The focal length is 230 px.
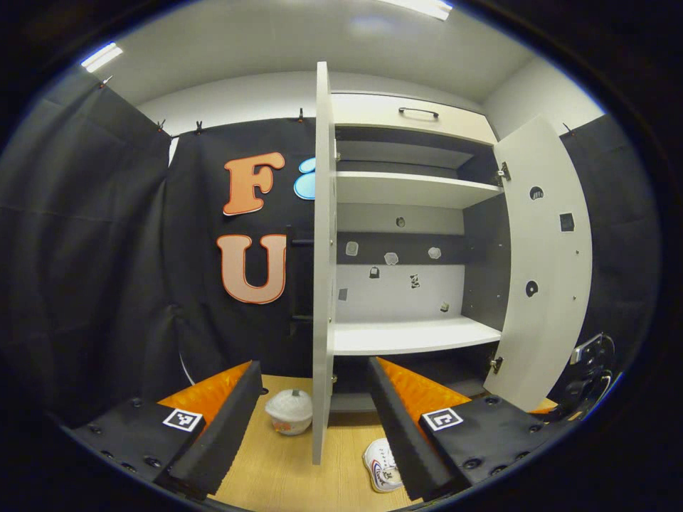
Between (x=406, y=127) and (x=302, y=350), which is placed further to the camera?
(x=302, y=350)

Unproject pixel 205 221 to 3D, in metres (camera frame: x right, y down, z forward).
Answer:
(-0.644, -0.191, 0.934)

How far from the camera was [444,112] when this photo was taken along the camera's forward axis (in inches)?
20.77

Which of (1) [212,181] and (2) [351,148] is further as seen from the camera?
(1) [212,181]

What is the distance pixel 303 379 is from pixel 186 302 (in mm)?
698

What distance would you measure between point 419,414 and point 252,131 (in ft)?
4.419

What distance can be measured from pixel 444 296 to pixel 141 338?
1.321 meters

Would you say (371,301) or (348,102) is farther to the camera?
(371,301)

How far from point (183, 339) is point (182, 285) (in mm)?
328

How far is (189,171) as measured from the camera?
0.936 m

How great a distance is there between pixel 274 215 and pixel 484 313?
91.9 centimetres

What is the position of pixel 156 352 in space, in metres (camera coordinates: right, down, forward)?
(-0.865, 0.533, 0.726)

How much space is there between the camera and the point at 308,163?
3.096ft

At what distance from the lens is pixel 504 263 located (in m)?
0.526

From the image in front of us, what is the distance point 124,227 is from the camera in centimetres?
67.3

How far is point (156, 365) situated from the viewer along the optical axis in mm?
698

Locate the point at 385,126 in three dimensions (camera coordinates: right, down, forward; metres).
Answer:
(0.139, -0.415, 0.545)

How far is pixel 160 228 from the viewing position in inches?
35.09

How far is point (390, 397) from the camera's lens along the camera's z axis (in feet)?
0.331

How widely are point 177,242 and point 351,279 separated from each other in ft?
2.850

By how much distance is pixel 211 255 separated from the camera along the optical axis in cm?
92.5
